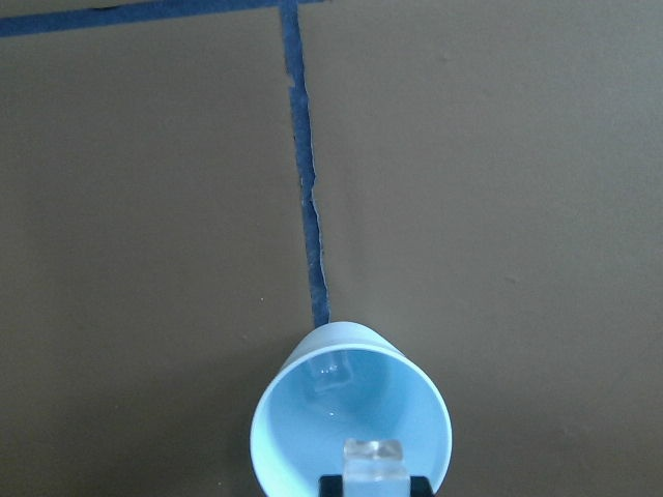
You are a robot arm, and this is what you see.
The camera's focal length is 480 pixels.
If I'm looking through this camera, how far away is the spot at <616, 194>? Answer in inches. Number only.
10.3

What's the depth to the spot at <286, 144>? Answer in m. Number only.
0.257

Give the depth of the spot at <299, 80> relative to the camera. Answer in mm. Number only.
254

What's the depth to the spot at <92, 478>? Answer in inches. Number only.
10.6

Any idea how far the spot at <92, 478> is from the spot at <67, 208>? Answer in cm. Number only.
15.2

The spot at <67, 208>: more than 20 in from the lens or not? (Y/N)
N.

